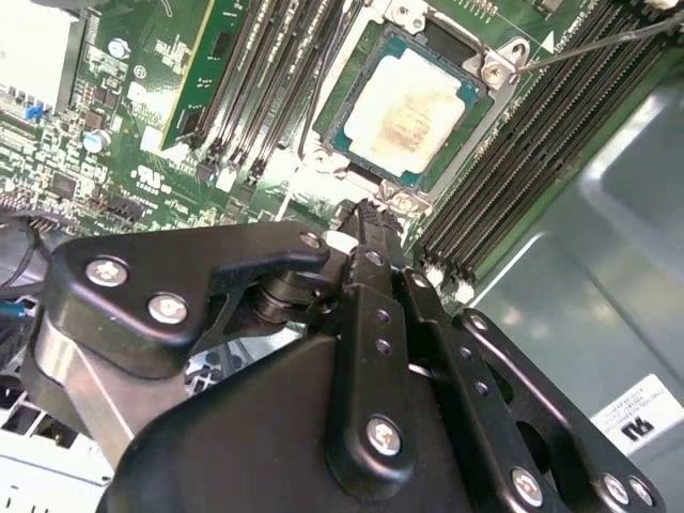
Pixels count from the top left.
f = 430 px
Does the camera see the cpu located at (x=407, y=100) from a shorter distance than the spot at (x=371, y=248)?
nope

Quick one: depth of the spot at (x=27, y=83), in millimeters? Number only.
181

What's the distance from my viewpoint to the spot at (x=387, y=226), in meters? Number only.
0.157

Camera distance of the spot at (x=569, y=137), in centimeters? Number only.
19.5

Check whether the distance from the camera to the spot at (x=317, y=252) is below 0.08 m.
nope

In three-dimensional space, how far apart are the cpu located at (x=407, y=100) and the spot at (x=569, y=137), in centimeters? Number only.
7.9

